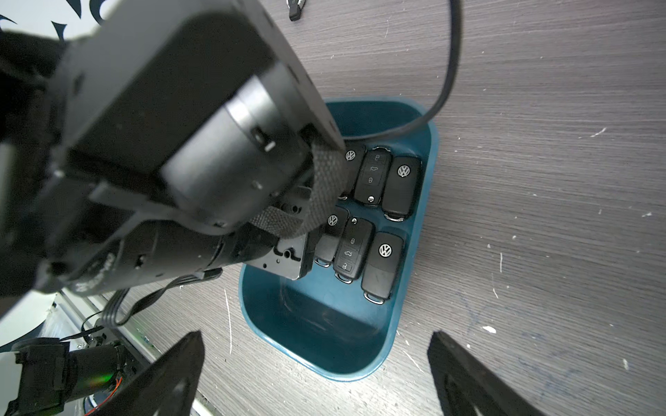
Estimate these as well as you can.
how far up or down should you move the gripper, in its own frame, to line up on the car key at (403, 175)? Report lengths in mm. Roughly is fine. -> 7 millimeters up.
What left-right shift would put the TCP in line with the car key at (403, 175)? Report lengths in mm. Roughly is fine. -> 83 millimeters right.
How much approach distance remains between the fingertips and the car key at (403, 175)? Report lengths in mm. Roughly is fine. -> 175 millimeters.
